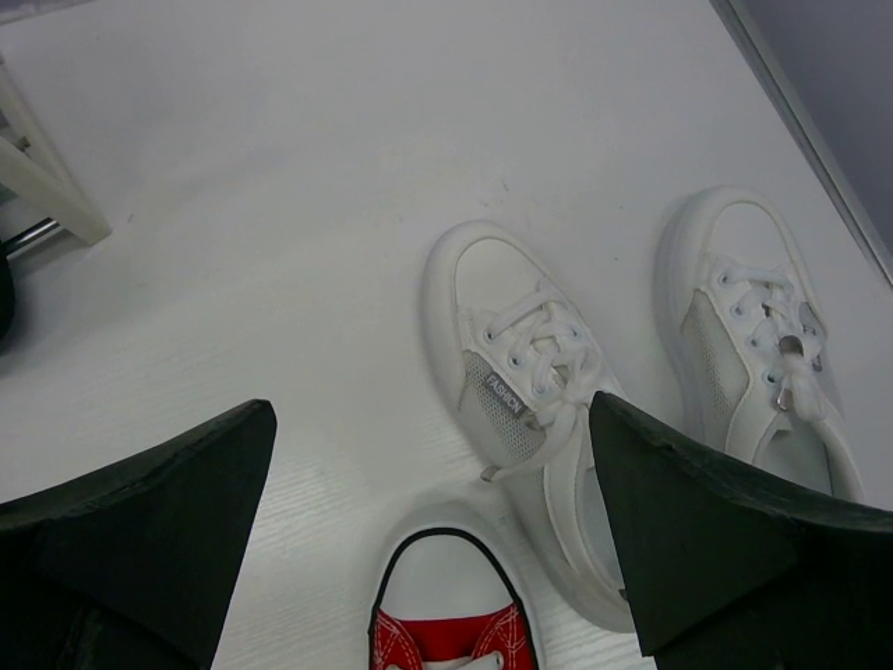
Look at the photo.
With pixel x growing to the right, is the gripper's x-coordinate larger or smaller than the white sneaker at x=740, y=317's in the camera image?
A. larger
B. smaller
B. smaller
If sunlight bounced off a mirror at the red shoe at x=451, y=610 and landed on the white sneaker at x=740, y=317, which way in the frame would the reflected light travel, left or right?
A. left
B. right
B. right
